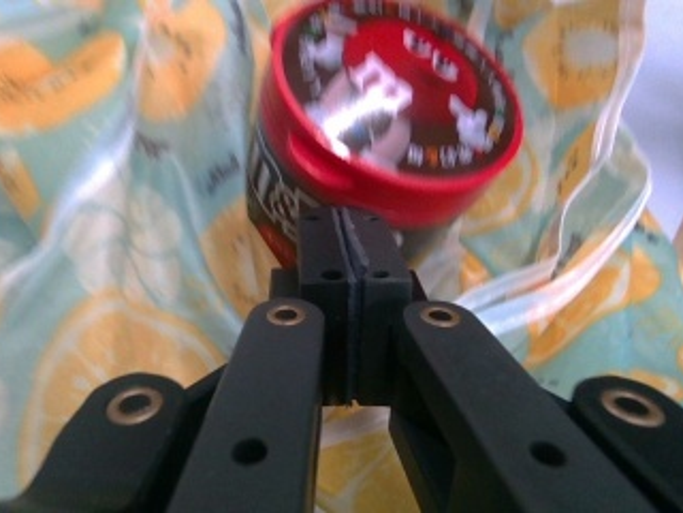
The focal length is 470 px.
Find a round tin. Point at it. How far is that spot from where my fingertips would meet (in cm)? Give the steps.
Where the fingertips would meet: at (344, 287), depth: about 11.4 cm
Round tin: at (389, 127), depth: about 9.9 cm
Forward = object depth - fingertip depth = 9.9 - 11.4 = -1.5 cm
Right of the fingertips: about 0.8 cm
Down from the fingertips: about -3.5 cm
Total distance = sqrt(forward^2 + right^2 + down^2) = sqrt((-1.5)^2 + 0.8^2 + (-3.5)^2) = 3.9 cm
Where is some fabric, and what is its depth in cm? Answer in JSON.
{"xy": [65, 261], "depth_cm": 10.1}
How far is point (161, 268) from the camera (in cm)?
11.3
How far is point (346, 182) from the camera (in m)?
0.10
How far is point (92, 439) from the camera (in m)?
0.06
